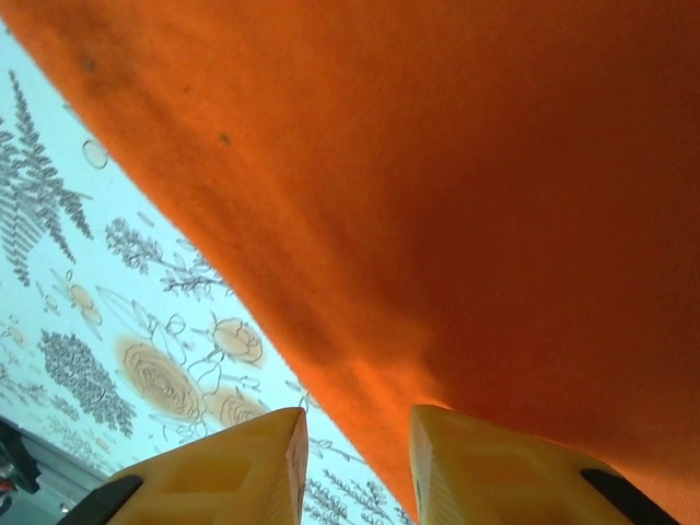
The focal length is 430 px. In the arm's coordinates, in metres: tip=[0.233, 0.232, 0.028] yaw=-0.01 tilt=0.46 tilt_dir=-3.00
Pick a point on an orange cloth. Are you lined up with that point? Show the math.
Orange cloth: pixel (443, 194)
Going straight down, the gripper lands at: (386, 376)
Gap right in the picture ≈ 0.011 m
Gap up in the picture ≈ 0.049 m
Picture right, in the arm's axes = (cos(yaw), sin(yaw)) = (cos(-0.01), sin(-0.01)) = (1.000, -0.010)
Picture up, in the arm's axes = (-sin(yaw), cos(yaw)) = (0.010, 1.000)
Move = gap right · picture right + gap up · picture up = 0.011 · (1.000, -0.010) + 0.049 · (0.010, 1.000) = (0.011, 0.049) m
New position = tip + move = (0.233, 0.232) + (0.011, 0.049) = (0.244, 0.281) m
Distance to move = √(0.011² + 0.049²) = 0.050 m
Lined up (within 0.02 m)? 0.050 ≥ 0.02, so no
